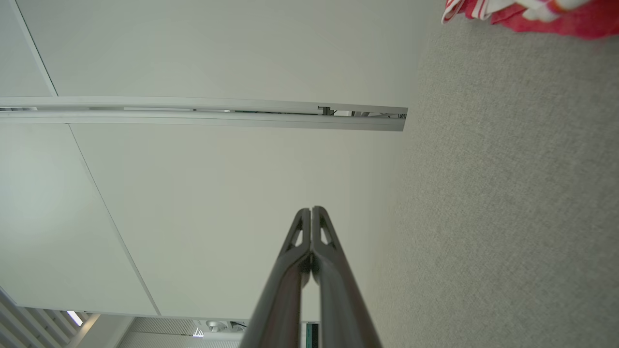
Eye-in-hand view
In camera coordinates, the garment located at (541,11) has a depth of 12.7 cm.
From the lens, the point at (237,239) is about 90.7 cm away.
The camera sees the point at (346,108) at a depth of 66.4 cm.
